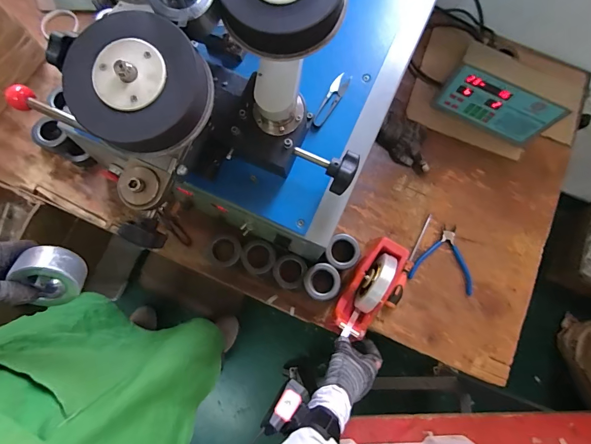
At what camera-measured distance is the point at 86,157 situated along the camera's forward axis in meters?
0.711

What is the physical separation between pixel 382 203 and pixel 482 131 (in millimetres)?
301

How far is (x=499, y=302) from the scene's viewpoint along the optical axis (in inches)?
27.80

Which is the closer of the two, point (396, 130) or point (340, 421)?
point (340, 421)

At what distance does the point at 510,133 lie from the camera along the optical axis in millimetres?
753

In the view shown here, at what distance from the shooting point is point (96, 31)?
0.337 meters

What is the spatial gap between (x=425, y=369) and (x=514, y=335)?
0.617 m

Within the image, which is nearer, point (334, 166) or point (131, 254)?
point (334, 166)

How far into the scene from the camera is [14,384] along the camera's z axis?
0.367 m

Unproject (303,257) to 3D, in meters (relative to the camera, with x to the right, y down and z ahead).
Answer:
(0.016, 0.071, 0.683)

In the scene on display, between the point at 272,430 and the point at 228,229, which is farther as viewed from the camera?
the point at 228,229

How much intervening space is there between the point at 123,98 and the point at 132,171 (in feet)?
0.409

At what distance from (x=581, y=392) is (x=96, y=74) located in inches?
62.31

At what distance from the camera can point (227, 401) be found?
4.114 ft

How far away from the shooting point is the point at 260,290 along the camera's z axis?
0.708 metres

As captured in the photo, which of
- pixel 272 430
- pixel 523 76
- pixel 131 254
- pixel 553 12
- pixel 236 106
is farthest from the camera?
pixel 131 254

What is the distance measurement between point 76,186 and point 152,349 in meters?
0.383

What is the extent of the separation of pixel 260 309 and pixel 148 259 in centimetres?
47.5

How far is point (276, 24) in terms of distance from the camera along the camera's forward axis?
34.0 centimetres

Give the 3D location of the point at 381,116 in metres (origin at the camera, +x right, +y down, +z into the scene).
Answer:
(0.142, -0.173, 0.560)

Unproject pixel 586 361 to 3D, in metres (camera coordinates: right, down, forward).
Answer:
(0.975, 0.467, 1.144)

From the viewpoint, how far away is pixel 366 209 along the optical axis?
0.756m

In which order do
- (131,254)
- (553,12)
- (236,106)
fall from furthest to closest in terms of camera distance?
1. (131,254)
2. (553,12)
3. (236,106)
